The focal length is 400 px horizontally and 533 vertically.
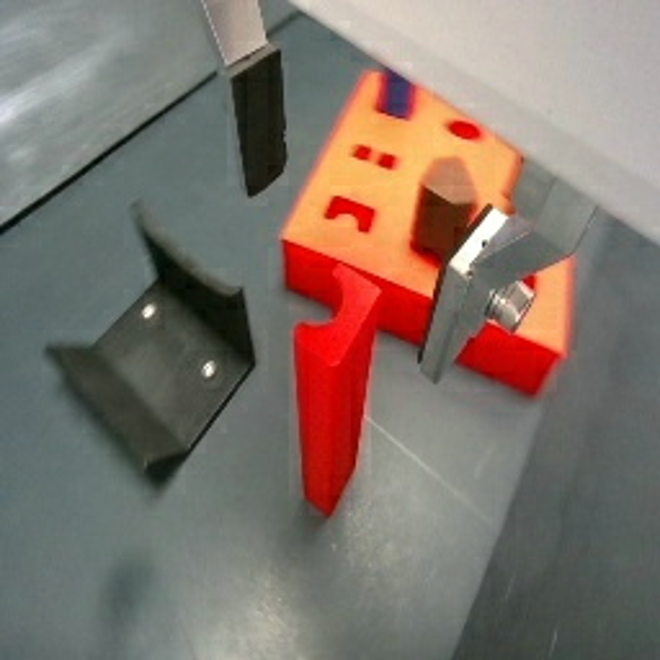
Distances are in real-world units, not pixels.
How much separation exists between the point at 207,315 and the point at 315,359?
0.632ft

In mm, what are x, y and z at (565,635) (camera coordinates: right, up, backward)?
(128, -120, -209)

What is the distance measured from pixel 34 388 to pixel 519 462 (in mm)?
390

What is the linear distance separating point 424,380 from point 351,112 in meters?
0.229

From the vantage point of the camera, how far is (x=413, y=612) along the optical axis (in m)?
0.257

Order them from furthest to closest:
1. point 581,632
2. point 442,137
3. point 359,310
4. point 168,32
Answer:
point 168,32, point 442,137, point 581,632, point 359,310

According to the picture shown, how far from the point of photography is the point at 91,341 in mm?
350

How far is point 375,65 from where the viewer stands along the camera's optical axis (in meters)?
0.562

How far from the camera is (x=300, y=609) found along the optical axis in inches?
10.16

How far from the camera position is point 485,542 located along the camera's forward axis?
27.7 centimetres

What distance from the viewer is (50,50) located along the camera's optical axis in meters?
0.436

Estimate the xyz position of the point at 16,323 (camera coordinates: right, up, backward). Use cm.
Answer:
(-27.6, 0.4, -36.0)

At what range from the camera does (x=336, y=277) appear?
0.185 meters

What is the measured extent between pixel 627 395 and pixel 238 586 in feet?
0.924

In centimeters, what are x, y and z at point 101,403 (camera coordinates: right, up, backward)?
(-15.7, -3.9, -28.5)

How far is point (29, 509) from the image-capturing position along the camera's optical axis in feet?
0.936

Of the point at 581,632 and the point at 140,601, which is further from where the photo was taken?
the point at 140,601

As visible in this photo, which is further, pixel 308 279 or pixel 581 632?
pixel 308 279

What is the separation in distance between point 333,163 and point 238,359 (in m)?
0.167

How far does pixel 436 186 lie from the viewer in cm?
29.2

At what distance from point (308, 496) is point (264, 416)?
0.209ft

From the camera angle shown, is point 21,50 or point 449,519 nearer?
point 449,519

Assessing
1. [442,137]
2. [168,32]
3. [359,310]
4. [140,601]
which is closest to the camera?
[359,310]
